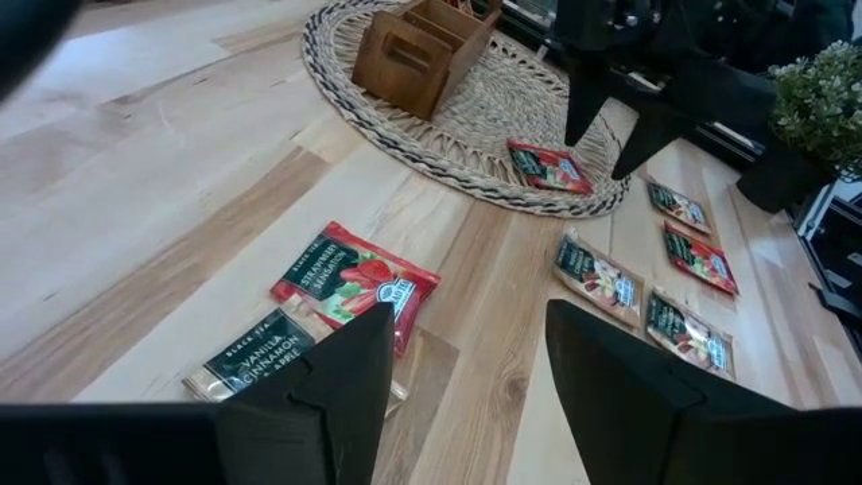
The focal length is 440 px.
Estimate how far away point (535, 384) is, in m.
0.252
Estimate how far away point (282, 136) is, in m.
0.311
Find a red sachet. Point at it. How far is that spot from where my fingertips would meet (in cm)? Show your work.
Where the fingertips would meet: at (474, 322), depth ~ 11.0 cm
Red sachet: at (345, 275), depth ~ 24.8 cm
Ahead = object depth - fingertip depth = 24.8 - 11.0 = 13.8 cm
Right of the fingertips ~ -6.0 cm
Down from the fingertips ~ -0.2 cm
Distance = sqrt(ahead**2 + right**2 + down**2) = sqrt(13.8**2 + (-6.0)**2 + (-0.2)**2) = 15.0 cm
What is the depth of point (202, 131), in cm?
28.4
